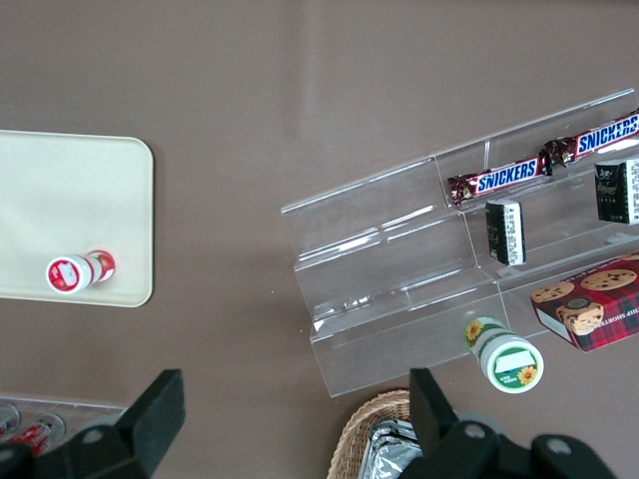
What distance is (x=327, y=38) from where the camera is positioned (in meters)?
0.55

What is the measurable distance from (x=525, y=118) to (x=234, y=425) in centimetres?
64.5

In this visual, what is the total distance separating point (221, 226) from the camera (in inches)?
23.53

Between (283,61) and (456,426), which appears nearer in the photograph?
(456,426)

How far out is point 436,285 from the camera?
584 mm

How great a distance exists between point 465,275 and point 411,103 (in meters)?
0.26

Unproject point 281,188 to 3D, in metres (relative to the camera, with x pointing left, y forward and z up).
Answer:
(0.066, 0.585, 0.072)

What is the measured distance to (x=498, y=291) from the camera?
461 mm

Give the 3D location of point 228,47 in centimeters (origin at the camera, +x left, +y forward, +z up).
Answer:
(13.7, 56.0, 26.7)

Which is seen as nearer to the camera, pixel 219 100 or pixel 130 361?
pixel 219 100

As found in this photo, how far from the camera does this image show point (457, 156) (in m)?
0.57

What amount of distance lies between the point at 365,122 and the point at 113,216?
40.5 centimetres

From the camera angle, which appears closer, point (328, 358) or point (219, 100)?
point (328, 358)

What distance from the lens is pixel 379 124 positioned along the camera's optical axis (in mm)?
567

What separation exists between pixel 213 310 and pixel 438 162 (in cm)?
40.8

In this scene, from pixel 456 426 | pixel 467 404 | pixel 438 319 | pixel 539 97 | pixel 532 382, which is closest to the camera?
pixel 456 426

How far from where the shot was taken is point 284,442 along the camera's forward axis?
64.5 cm

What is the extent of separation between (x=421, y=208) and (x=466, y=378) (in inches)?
10.91

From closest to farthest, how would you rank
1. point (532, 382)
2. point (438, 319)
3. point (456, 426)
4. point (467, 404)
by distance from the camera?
point (456, 426) < point (532, 382) < point (438, 319) < point (467, 404)

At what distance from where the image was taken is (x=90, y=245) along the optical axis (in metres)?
0.61

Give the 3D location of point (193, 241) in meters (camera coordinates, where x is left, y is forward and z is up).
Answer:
(0.202, 0.603, -0.008)

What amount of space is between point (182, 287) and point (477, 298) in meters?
0.43

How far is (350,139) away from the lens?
1.873ft
